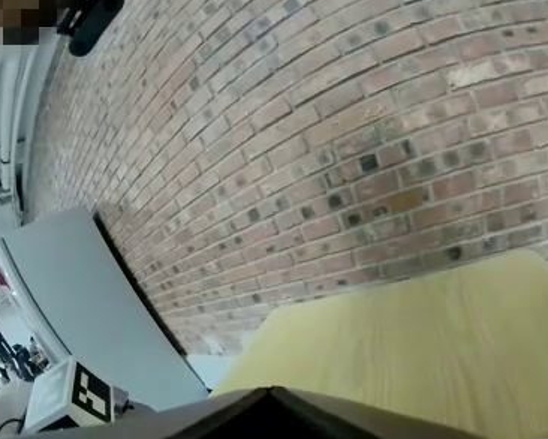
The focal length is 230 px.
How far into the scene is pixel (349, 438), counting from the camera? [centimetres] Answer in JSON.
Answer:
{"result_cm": 4.7}
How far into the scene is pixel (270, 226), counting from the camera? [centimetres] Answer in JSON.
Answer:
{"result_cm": 73.9}
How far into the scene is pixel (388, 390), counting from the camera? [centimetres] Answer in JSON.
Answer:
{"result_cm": 20.1}
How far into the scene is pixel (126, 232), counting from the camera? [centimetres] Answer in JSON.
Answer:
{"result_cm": 110.1}
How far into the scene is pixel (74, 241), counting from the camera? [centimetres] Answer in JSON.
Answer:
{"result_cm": 98.0}
